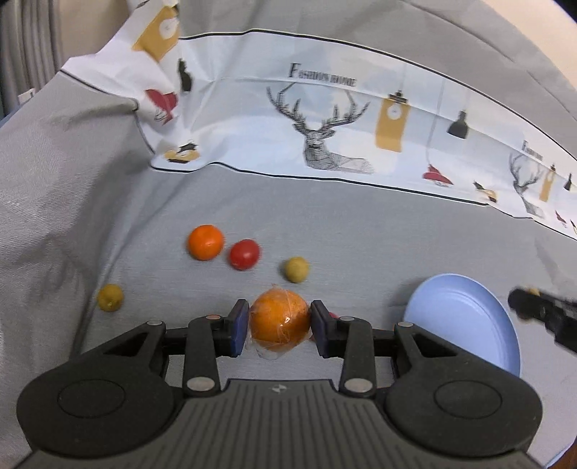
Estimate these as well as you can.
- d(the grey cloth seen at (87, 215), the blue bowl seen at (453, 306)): 16.5 inches
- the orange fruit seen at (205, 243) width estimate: 1.6 inches
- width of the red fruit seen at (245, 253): 1.2 inches
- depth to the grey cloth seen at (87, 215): 7.9 inches
